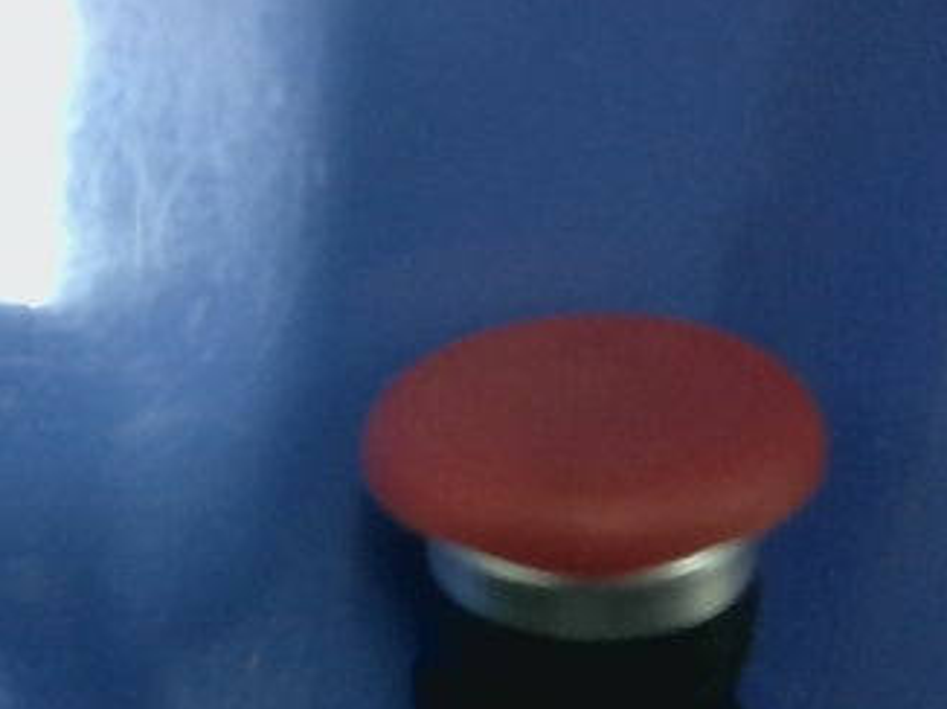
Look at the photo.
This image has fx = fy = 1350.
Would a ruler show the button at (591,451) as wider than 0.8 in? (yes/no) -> yes
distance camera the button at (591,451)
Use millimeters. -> approximately 113 mm
